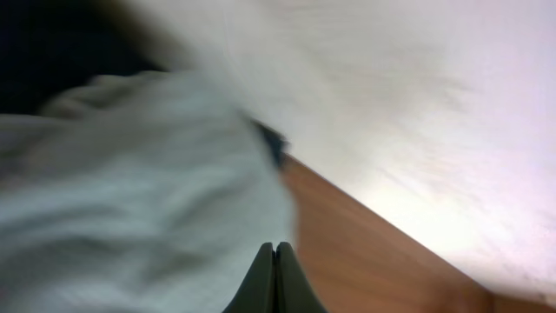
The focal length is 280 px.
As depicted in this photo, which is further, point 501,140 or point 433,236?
point 433,236

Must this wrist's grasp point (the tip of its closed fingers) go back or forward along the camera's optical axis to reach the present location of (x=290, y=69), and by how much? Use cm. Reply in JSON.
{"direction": "forward", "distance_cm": 9.6}

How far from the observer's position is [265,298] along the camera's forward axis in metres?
0.060

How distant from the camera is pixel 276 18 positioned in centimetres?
15.7

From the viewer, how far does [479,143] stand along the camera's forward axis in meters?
0.213

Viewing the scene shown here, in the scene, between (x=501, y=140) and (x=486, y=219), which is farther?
(x=486, y=219)

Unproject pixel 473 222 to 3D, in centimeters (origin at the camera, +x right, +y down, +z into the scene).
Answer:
(25.7, 8.6, 37.0)

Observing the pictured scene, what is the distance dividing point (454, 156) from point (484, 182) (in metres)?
0.060

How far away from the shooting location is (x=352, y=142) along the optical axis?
261 mm

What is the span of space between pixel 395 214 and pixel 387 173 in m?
0.147

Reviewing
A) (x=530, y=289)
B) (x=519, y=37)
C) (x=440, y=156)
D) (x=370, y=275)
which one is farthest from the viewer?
(x=530, y=289)

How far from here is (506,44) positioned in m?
0.136

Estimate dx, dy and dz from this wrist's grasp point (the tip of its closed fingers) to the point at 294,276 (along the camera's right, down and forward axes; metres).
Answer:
(0.005, -0.004, -0.026)

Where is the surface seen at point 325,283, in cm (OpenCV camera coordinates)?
(5.6, 15.1, 33.8)

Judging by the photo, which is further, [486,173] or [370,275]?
[370,275]

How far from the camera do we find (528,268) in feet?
1.691

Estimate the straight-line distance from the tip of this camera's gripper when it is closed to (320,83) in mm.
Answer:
136

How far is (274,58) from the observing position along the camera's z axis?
18.7 cm

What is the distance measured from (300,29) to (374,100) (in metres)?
0.075

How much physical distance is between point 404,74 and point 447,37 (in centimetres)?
3.2

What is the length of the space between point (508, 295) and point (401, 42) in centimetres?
108.9

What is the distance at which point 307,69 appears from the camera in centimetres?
18.8

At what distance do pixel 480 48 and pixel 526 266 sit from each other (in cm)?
56.4

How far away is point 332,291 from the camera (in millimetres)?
345

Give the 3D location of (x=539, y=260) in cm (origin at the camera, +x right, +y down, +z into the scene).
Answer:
(42.2, 16.7, 45.2)

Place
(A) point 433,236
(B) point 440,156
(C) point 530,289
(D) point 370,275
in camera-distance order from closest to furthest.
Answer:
(B) point 440,156, (D) point 370,275, (A) point 433,236, (C) point 530,289

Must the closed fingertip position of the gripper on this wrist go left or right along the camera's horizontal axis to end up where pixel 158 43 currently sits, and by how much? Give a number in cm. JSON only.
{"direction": "left", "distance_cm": 8.6}
